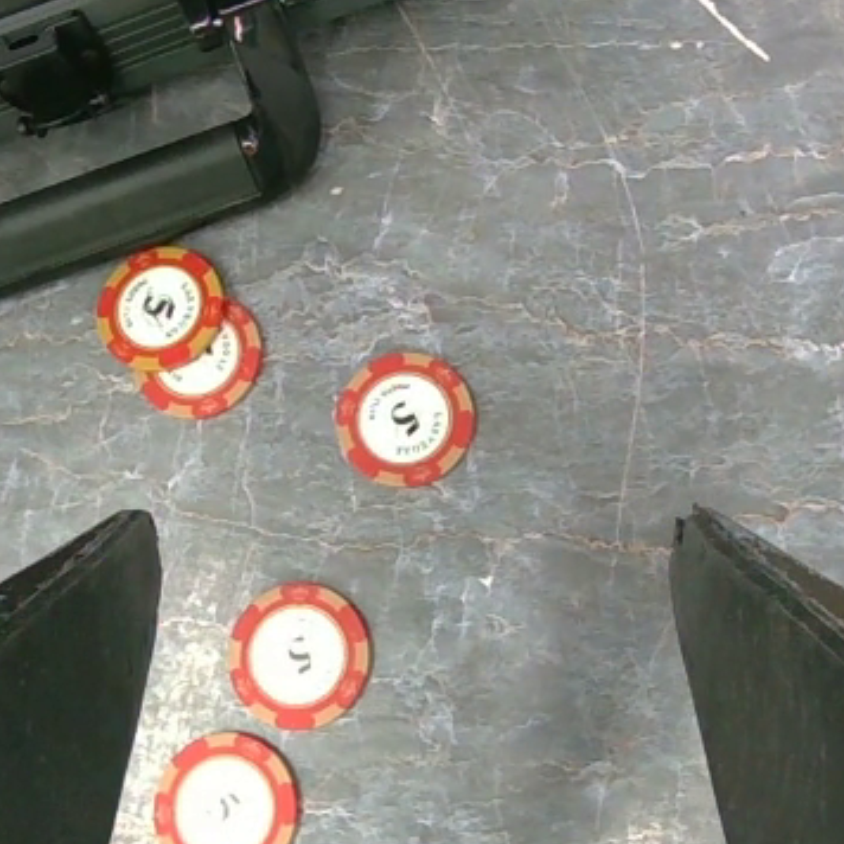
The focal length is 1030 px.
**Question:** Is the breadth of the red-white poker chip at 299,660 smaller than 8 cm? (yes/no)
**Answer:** Yes

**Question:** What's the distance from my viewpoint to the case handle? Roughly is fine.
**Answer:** 30 cm

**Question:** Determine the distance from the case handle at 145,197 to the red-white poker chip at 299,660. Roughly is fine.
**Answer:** 14 cm

